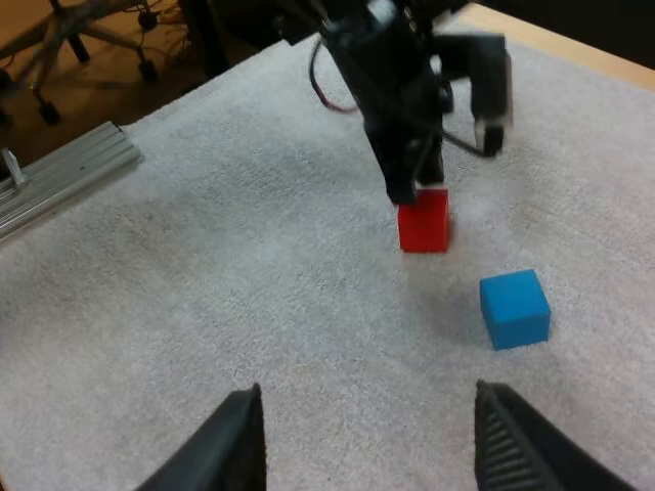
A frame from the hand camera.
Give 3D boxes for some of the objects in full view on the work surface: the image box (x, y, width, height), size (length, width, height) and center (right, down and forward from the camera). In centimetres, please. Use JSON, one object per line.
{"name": "blue cube", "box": [480, 270, 71, 81], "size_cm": [4.2, 4.0, 4.1], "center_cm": [13.7, 5.2, 46.4]}

